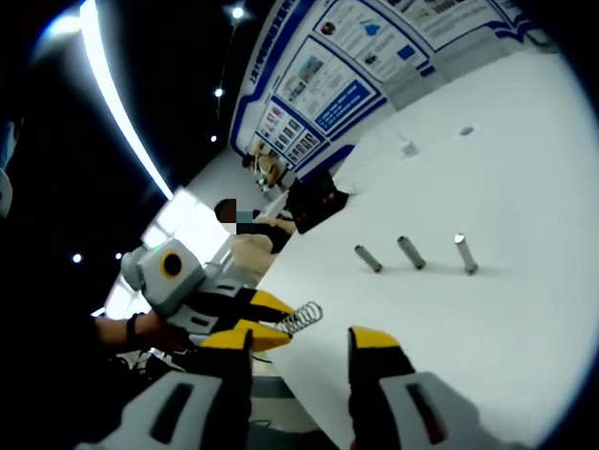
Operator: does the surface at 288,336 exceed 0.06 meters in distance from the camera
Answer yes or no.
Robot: Yes.
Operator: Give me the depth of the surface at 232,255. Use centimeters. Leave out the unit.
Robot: 115.5
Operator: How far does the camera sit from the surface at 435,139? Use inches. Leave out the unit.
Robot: 15.9
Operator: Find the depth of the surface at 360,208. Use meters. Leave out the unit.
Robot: 0.512
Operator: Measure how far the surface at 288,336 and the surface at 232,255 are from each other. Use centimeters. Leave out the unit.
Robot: 109.1
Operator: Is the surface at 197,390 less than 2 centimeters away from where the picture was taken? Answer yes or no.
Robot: No.
